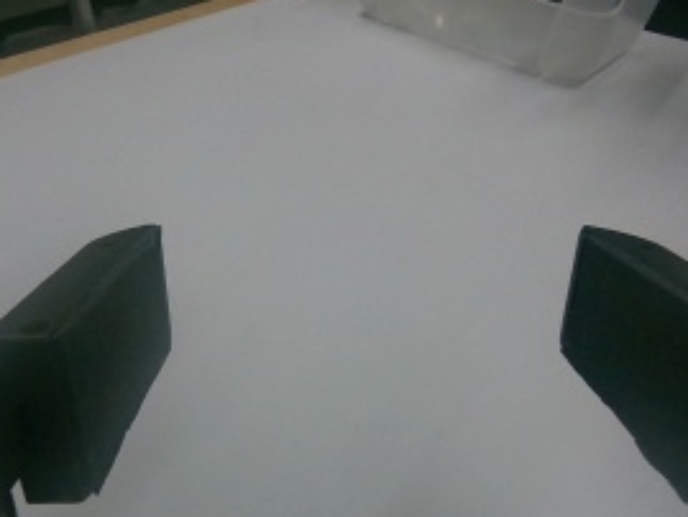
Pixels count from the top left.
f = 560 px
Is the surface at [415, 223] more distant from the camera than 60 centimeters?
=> No.
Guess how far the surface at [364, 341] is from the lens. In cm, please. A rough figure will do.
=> ~22 centimeters.
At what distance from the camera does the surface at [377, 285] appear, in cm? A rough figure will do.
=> ~24 centimeters.
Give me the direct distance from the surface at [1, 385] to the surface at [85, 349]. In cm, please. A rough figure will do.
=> ~1 centimeter.
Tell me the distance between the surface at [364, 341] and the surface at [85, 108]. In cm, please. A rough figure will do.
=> ~24 centimeters.
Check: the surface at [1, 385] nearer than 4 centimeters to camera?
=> No.
